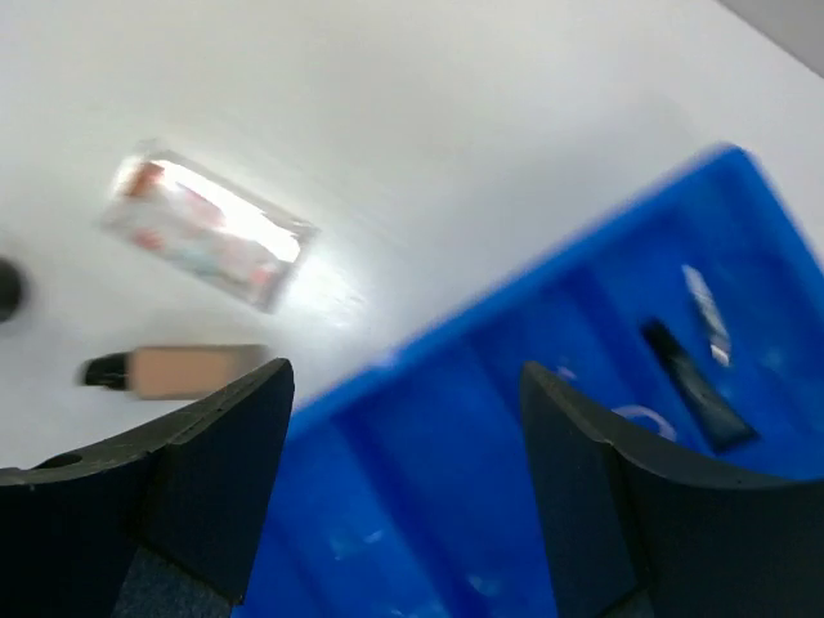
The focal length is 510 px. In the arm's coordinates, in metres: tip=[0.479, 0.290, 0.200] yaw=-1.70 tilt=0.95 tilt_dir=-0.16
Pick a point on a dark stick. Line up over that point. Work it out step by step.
Dark stick: at (689, 374)
Where the gripper would land: (402, 361)
Offset right in the picture ~ 0.180 m
Offset up in the picture ~ -0.010 m
Picture right, in the arm's axes = (cos(yaw), sin(yaw)) = (cos(-1.70), sin(-1.70)) = (-0.129, -0.992)
Picture up, in the arm's axes = (-sin(yaw), cos(yaw)) = (0.992, -0.129)
Move = offset right * picture right + offset up * picture up = 0.180 * (-0.129, -0.992) + (-0.010) * (0.992, -0.129) = (-0.033, -0.177) m
Target = tip + move = (0.479, 0.290) + (-0.033, -0.177) = (0.446, 0.113) m
Length of the move = sqrt((-0.033)**2 + (-0.177)**2) = 0.180 m
Lined up before the move (within 0.02 m)? 0.180 >= 0.02, so no
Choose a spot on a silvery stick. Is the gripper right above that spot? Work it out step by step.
Silvery stick: at (706, 299)
Where the gripper would land: (402, 361)
Offset right in the picture ~ 0.194 m
Offset up in the picture ~ 0.037 m
Picture right, in the arm's axes = (cos(yaw), sin(yaw)) = (cos(-1.70), sin(-1.70)) = (-0.129, -0.992)
Picture up, in the arm's axes = (-sin(yaw), cos(yaw)) = (0.992, -0.129)
Move = offset right * picture right + offset up * picture up = 0.194 * (-0.129, -0.992) + 0.037 * (0.992, -0.129) = (0.012, -0.197) m
Target = tip + move = (0.479, 0.290) + (0.012, -0.197) = (0.491, 0.093) m
Length of the move = sqrt(0.012**2 + (-0.197)**2) = 0.197 m
Lined up (within 0.02 m)? 0.197 >= 0.02, so no
